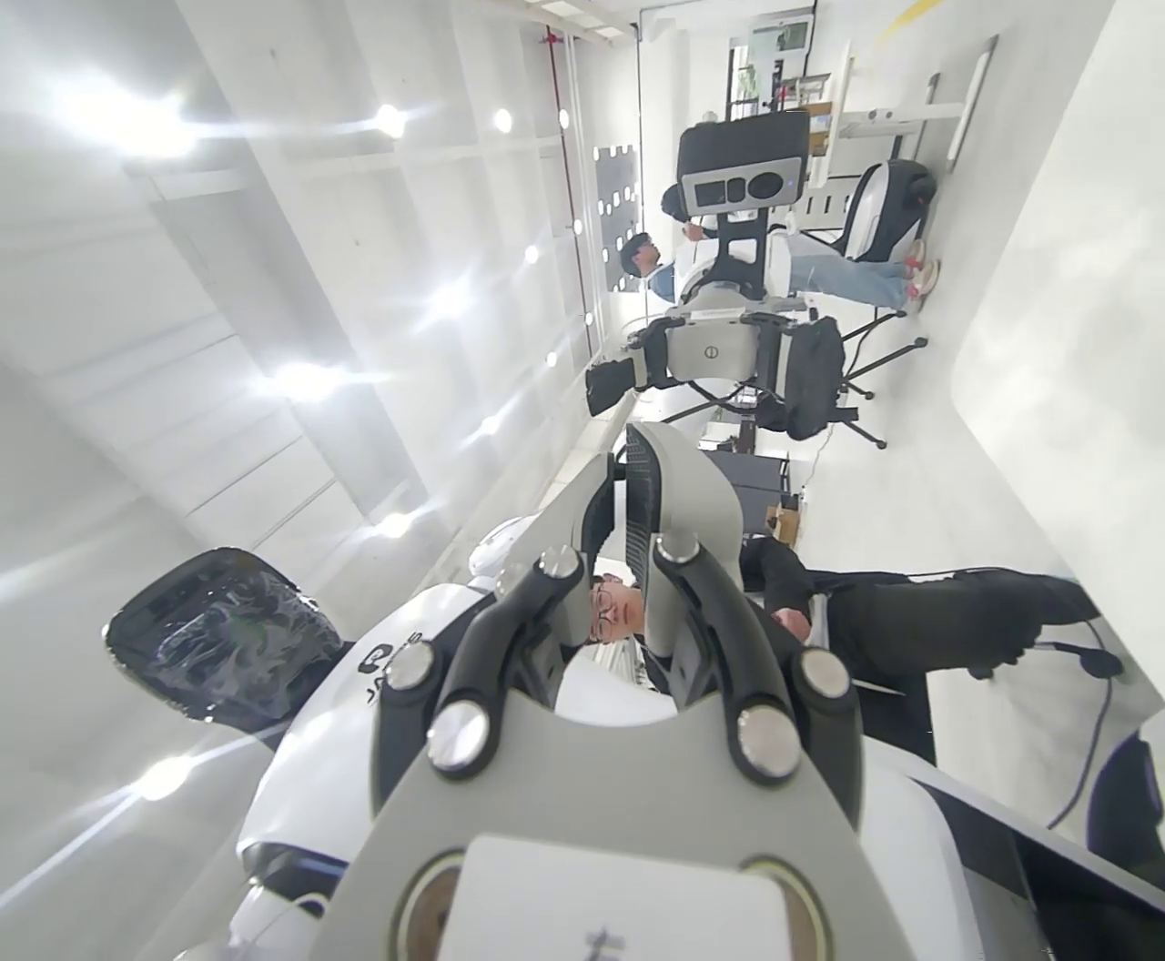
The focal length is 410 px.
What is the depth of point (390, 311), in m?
3.850
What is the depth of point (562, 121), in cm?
538.2
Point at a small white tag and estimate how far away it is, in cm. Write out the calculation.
Position in the image: (528, 899)
Edges: (455, 898), (783, 898)
Span in the image = 783 - 455 = 328 px
True span ≈ 3.6 cm
Distance = focal length · true span / span in the image = 410 · 3.6 / 328 = 4.5 cm
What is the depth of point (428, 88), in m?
3.867
